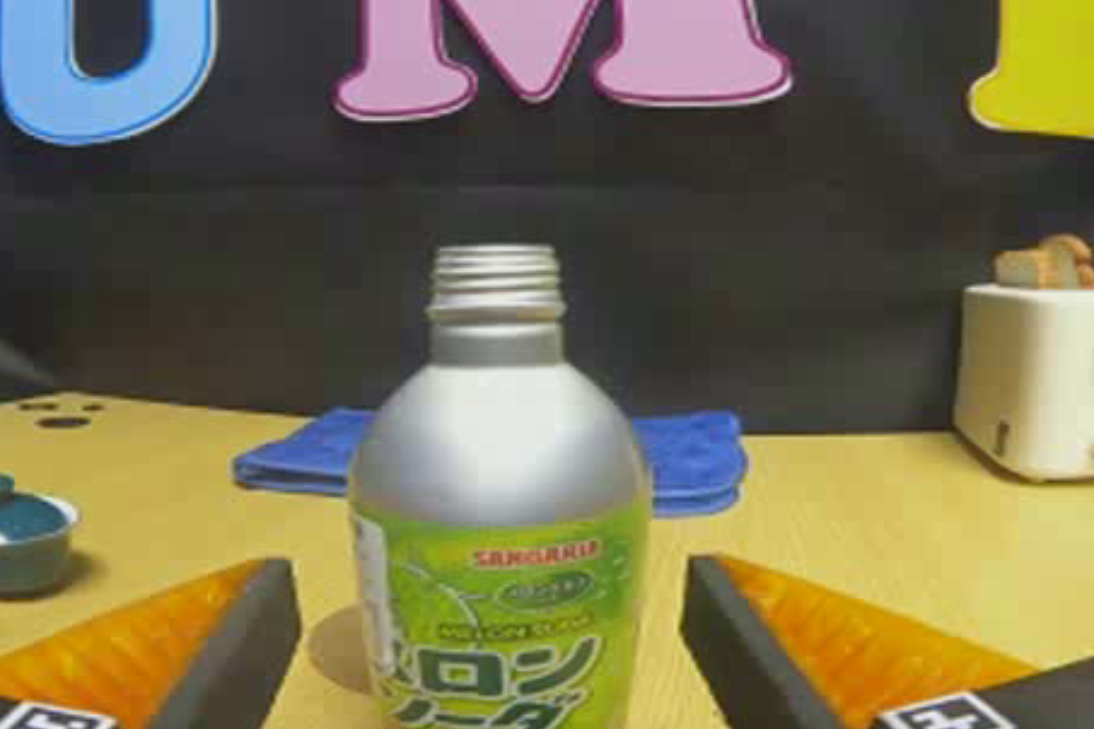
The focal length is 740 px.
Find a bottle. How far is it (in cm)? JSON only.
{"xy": [493, 467], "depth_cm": 14.8}
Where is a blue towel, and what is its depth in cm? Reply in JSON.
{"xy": [687, 442], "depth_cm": 50.8}
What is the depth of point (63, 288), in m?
0.67
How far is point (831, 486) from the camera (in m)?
0.44
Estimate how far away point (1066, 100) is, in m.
0.45
